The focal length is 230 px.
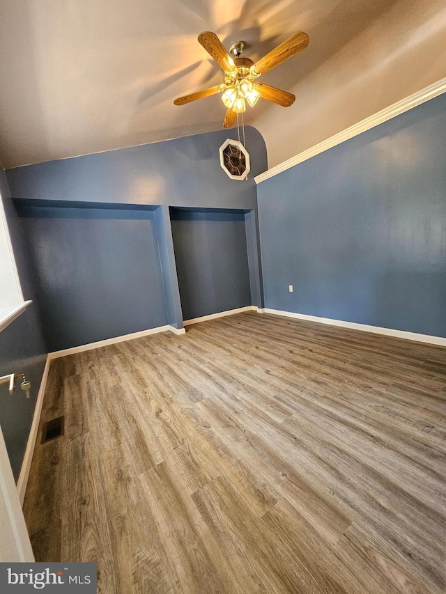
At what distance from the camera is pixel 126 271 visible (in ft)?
12.3

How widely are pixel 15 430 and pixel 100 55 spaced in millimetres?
2607

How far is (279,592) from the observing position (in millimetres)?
749

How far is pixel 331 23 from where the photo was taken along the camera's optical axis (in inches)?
91.6

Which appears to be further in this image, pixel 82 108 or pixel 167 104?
pixel 167 104

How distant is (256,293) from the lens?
492cm

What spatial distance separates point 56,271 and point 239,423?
129 inches

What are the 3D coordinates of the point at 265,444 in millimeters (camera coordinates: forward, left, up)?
(1383, -258, -904)

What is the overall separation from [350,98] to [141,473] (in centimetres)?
472

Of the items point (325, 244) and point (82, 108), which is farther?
point (325, 244)

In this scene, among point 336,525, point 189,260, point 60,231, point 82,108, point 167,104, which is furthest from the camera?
point 189,260

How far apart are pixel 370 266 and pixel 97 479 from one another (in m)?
3.46

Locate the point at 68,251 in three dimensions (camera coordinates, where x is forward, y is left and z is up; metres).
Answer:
(3.33, 2.27, 0.67)

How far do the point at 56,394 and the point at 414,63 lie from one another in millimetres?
5230

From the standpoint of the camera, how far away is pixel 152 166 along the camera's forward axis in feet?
11.2

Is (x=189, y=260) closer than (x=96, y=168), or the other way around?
(x=96, y=168)

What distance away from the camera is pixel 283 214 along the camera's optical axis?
403cm

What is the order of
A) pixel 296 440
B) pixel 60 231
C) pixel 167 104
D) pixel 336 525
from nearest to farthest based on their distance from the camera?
pixel 336 525, pixel 296 440, pixel 167 104, pixel 60 231

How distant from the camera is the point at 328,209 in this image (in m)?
3.35

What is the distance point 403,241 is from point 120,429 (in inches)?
136

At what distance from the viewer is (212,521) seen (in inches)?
38.8

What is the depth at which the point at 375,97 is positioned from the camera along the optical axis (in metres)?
2.89

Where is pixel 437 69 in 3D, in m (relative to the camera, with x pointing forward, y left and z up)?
(2.40, -2.28, 2.42)
